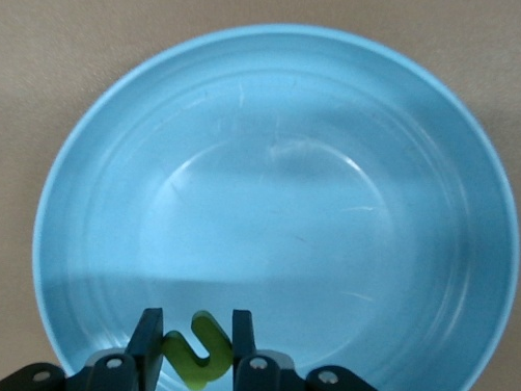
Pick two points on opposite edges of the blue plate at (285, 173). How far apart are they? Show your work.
Actual size ≈ 18.8 cm
Edges: (48, 178), (517, 246)
Size in pixels = √((517 − 48)² + (246 − 178)²) = 474 px
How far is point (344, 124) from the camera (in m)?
0.172
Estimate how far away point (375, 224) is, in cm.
18.2
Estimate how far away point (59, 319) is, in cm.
17.5
